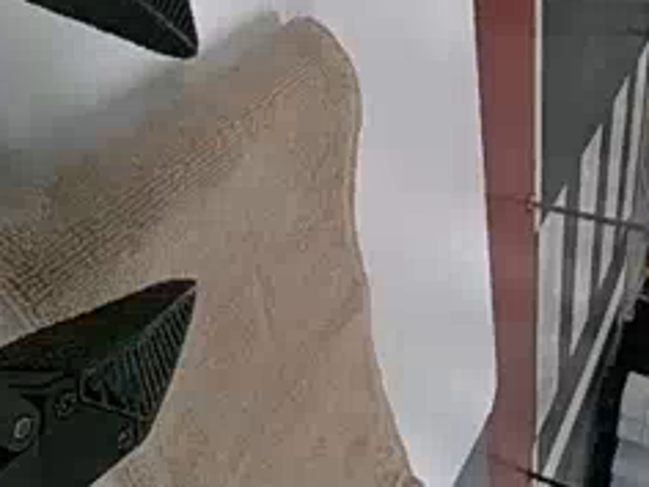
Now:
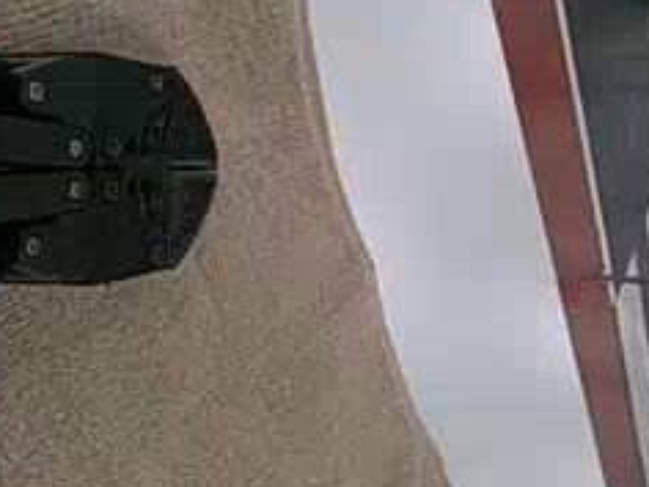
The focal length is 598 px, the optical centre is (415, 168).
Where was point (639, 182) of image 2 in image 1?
[582, 122]
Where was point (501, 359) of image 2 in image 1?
[413, 177]
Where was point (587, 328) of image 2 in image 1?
[507, 248]
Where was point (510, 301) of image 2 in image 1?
[430, 124]
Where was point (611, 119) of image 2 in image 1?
[568, 53]
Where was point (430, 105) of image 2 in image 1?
out of view
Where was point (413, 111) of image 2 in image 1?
out of view
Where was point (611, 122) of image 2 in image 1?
[567, 56]
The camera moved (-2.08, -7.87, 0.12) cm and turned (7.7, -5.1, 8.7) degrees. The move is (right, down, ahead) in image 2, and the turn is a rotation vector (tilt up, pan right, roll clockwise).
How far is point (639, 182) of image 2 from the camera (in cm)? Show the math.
Match in image 1: (582, 122)
Lens distortion: small
With the camera's turn undone = (582, 122) rotated by (-7.7, 5.1, -8.7) degrees = (637, 173)
Disparity in y = 173 − 182 = -9 px, too small to triangulate
Depth ≈ 426.8 cm
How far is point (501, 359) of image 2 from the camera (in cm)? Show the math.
Match in image 1: (413, 177)
Lens distortion: small
With the camera's turn undone = (413, 177) rotated by (-7.7, 5.1, -8.7) degrees = (474, 254)
Disparity in y = 254 − 359 = -105 px
Pixels from centre = 254 − 168 = 86 px
Depth = (focal length × move down − pixels from centre × move ahead) / disparity = (598 × (-7.87) − 86 × 0.12) / (-105) = (-4706.26 − 10.32) / (-105) = -4716.58 / (-105) = 44.9 cm
